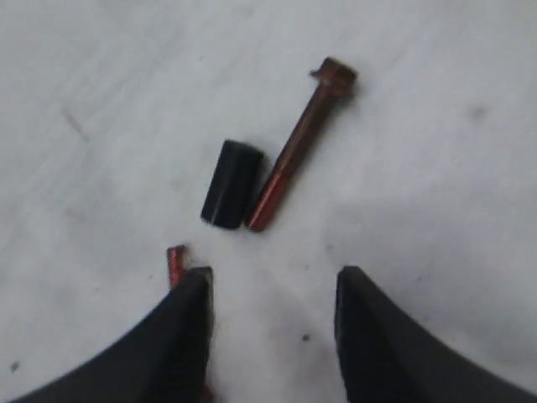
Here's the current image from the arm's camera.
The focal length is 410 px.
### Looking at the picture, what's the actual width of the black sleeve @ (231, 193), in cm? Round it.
2 centimetres or so.

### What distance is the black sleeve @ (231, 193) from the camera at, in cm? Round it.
It's about 17 centimetres away.

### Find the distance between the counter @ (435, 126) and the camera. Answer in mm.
The camera is 159 millimetres from the counter @ (435, 126).

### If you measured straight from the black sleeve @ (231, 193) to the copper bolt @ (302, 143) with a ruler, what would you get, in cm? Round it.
Looks like 4 centimetres.

